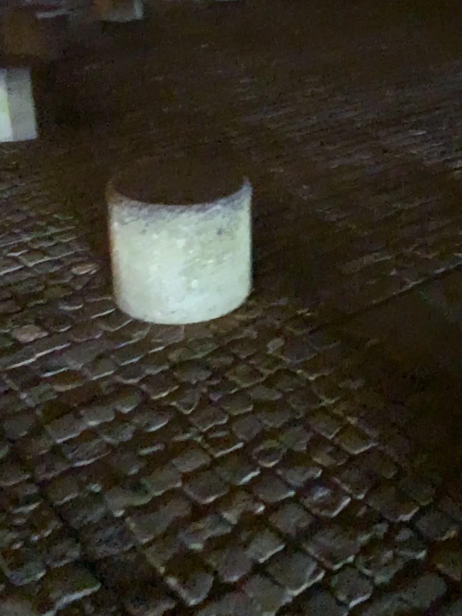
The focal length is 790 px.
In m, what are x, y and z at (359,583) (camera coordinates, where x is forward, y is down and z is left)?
(1.72, 0.58, -0.27)

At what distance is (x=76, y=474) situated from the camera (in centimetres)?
204

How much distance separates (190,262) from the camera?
2537 mm

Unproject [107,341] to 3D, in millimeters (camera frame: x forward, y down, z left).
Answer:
(2570, 105, 392)

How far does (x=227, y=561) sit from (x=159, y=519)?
202mm

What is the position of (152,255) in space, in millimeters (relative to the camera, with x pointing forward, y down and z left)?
(2512, -168, 247)

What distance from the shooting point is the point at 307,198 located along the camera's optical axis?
11.6 feet

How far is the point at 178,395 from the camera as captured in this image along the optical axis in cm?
231

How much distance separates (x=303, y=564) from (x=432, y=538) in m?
0.30

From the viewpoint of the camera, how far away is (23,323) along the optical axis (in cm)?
268

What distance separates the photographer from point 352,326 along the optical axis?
2.61m

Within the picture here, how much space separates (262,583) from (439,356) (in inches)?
39.8

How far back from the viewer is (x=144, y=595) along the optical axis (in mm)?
1722

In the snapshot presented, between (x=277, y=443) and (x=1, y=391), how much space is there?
0.83m

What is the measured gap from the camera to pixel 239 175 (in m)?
3.74

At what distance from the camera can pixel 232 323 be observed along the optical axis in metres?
2.64
